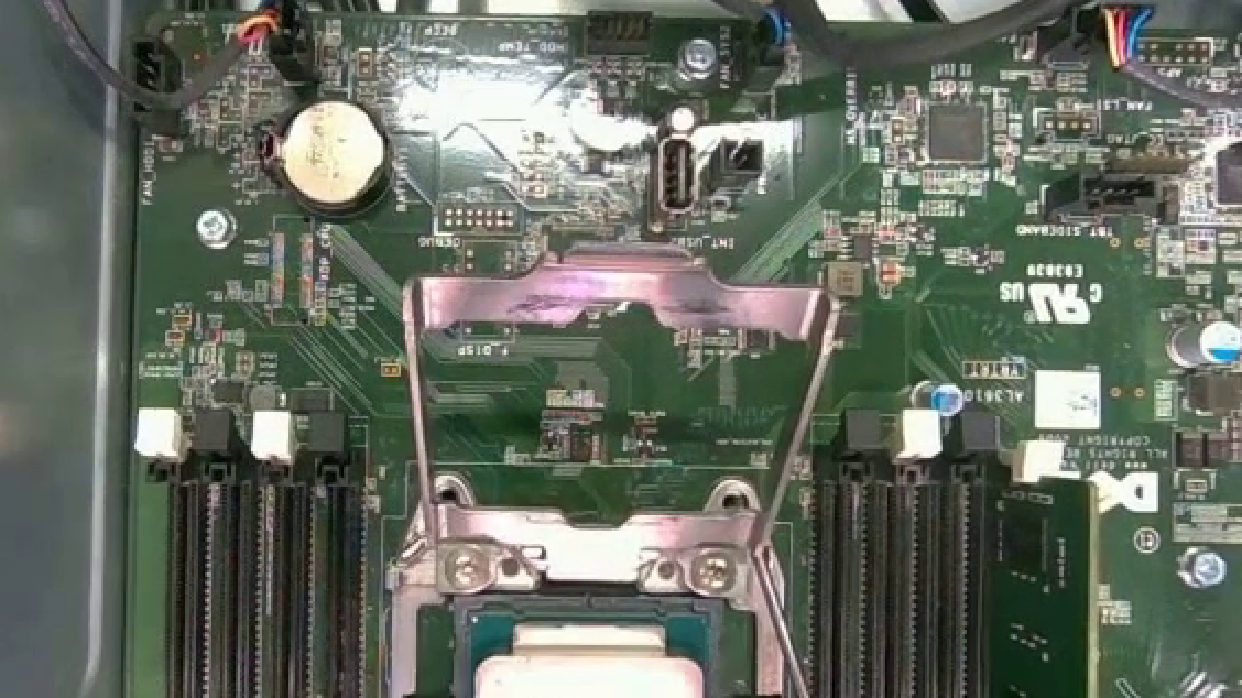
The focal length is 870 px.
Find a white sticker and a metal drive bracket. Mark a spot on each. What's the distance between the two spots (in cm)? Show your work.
White sticker: pixel (1064, 393), depth ≈ 17.4 cm
Metal drive bracket: pixel (487, 547), depth ≈ 16.7 cm
Gap in the image plane ≈ 11.9 cm
Depth gap = 17.4 - 16.7 = 0.7 cm
Total distance = sqrt(gap in the image plane^2 + depth gap^2) = sqrt(11.9^2 + 0.7^2) = 11.9 cm
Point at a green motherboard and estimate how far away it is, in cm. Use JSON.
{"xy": [1020, 225], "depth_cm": 17.5}
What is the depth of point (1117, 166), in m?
0.172
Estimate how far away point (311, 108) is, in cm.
16.9
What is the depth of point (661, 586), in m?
0.167
